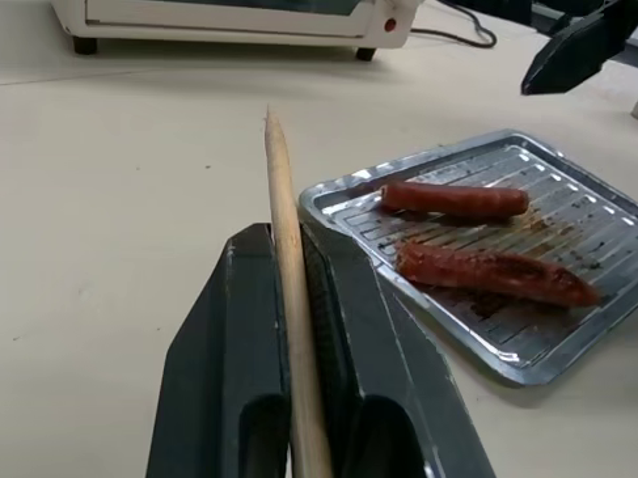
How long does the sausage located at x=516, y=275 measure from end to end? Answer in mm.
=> Around 93 millimeters
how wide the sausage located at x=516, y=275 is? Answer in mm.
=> Around 19 millimeters
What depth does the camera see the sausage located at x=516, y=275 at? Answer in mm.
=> Around 234 millimeters
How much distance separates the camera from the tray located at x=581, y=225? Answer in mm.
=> Around 309 millimeters
